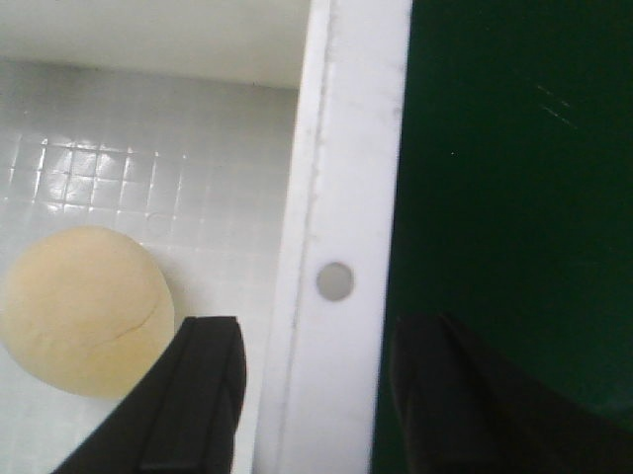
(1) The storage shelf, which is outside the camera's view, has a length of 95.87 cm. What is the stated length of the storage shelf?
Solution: 95.87 cm
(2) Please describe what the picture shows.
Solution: Two dark gripper fingers are positioned on either side of a long white bar, with a rounded pale beige object on a light surface to the left and a dark green area to the right.
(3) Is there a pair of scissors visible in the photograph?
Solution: No, there is not.
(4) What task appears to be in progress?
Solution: Possibly gripping the white bar.
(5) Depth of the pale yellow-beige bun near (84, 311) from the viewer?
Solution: 23.3 centimetres
